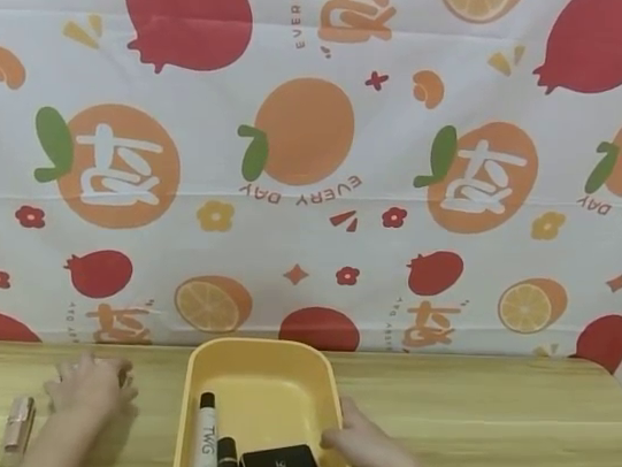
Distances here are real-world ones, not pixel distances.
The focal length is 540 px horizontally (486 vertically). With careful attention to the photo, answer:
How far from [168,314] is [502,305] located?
456 mm

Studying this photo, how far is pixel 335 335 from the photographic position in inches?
29.51

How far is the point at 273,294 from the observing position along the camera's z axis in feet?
2.27

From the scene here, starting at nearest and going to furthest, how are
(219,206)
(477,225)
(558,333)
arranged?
(219,206) → (477,225) → (558,333)

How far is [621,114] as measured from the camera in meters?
0.64

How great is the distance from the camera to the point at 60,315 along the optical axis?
2.104 feet

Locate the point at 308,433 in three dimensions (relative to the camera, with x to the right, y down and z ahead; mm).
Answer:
(-4, 252, 614)

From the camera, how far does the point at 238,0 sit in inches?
19.25

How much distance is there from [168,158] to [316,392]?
337mm

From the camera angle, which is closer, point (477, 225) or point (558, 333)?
point (477, 225)

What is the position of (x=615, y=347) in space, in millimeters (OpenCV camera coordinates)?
(440, 184, 815)

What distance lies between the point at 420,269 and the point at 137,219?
14.31 inches

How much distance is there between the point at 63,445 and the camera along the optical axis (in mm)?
422

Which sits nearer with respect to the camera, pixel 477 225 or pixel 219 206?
pixel 219 206

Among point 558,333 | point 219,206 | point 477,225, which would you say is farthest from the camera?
point 558,333

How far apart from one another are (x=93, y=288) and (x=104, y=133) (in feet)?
0.70

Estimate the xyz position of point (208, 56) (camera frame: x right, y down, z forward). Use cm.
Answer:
(-9.9, -18.7, 51.5)

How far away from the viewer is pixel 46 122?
51.1 centimetres

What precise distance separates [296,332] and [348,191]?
9.24 inches

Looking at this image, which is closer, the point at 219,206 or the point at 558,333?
the point at 219,206

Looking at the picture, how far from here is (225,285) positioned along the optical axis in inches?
26.47

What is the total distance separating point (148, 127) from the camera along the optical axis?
54.6cm

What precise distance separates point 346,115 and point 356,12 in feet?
0.37
